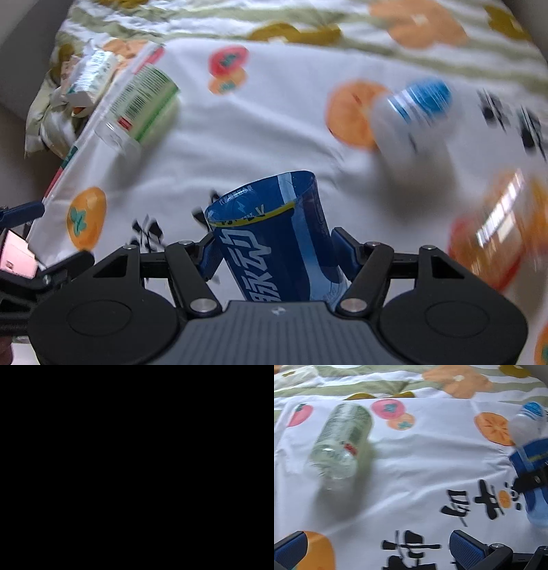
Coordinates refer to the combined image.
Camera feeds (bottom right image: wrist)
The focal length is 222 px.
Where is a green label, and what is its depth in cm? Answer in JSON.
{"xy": [341, 442], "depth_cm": 24.9}
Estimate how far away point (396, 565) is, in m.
0.226
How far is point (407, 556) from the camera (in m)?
0.231
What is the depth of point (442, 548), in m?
0.234
